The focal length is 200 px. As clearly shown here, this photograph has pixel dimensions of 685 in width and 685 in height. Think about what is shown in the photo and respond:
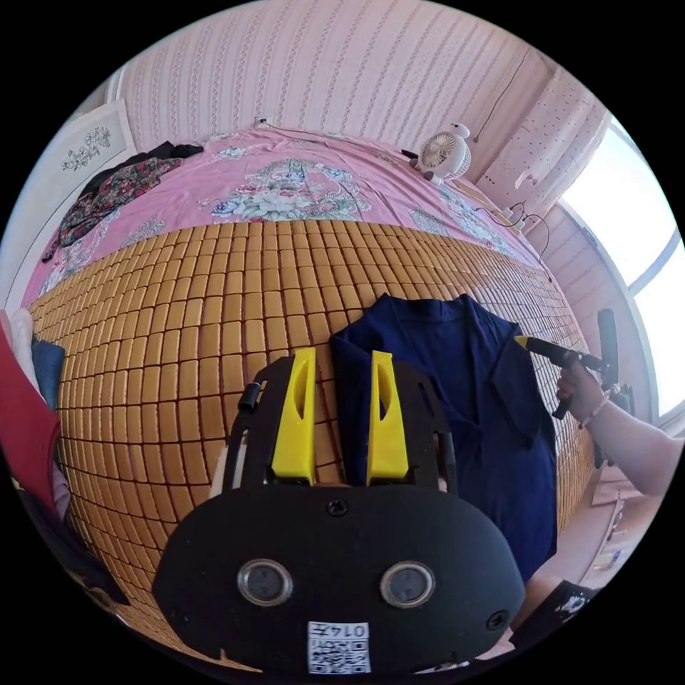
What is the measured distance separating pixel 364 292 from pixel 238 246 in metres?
0.21

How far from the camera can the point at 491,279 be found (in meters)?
0.42

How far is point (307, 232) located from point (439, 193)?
0.67 m

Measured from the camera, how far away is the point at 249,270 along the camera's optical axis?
24.6 centimetres

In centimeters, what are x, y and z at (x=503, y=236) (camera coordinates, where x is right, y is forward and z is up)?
(70.2, 64.5, 50.7)

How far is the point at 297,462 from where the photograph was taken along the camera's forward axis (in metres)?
0.06

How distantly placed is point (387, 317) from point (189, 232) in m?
0.36

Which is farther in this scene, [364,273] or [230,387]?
[364,273]

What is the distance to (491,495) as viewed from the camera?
19.4cm

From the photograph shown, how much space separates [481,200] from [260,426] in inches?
55.79

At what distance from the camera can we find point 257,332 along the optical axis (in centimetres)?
21.4

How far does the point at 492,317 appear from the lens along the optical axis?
0.32 metres

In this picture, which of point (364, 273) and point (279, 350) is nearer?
point (279, 350)

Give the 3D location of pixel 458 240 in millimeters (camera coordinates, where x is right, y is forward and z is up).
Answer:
(306, 452, 298)

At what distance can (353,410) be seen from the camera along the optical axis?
195 millimetres

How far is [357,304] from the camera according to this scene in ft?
0.88

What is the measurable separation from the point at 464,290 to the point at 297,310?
328 millimetres

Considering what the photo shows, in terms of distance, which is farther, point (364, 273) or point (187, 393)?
point (364, 273)

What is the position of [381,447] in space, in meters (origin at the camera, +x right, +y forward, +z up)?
(0.013, 0.068, -0.036)

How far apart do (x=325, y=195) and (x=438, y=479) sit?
0.52 meters

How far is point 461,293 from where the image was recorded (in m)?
0.35
